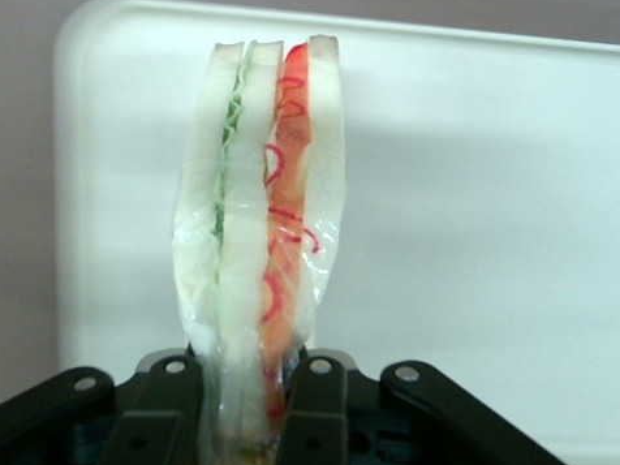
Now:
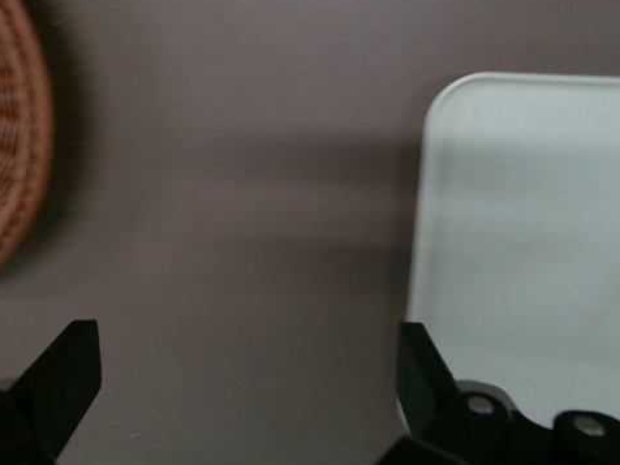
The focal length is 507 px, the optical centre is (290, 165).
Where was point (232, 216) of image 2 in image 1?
out of view
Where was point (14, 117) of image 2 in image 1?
out of view
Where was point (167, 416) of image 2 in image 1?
out of view
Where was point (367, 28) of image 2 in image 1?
out of view
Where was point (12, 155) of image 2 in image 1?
out of view
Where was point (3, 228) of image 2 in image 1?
out of view
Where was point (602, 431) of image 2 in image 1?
on the gripper
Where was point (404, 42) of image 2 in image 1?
out of view
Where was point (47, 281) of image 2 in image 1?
out of view
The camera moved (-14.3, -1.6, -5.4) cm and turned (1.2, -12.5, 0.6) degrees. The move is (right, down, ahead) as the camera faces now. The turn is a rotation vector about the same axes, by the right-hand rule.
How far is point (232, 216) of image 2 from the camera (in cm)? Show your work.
Same point in image 1: out of view, so can't triangulate
Depth by eye: about 36.3 cm
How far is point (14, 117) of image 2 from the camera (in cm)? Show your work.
Same point in image 1: out of view, so can't triangulate
Depth by eye: about 35.4 cm
